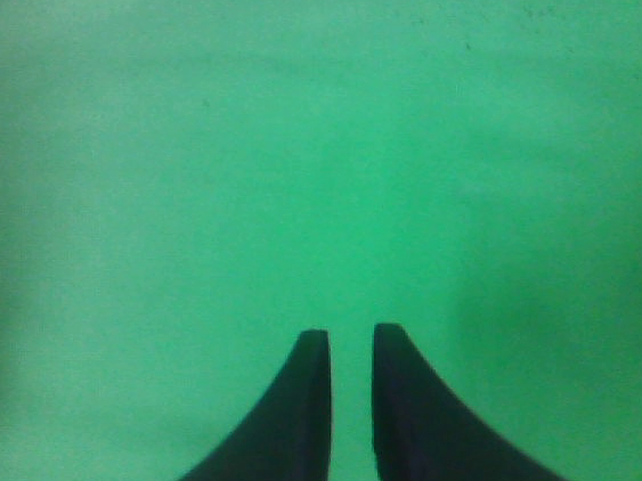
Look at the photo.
> Camera-to-pixel (555, 315) range? Round it.
Roughly 0.20 m.
> the depth at pixel (53, 112)? Round it.
Roughly 0.27 m.
> Tell me the distance from the camera to pixel (14, 271). Round it.
Roughly 0.27 m.
> What is the distance between the camera and pixel (22, 267)? Round it.
Roughly 0.27 m.
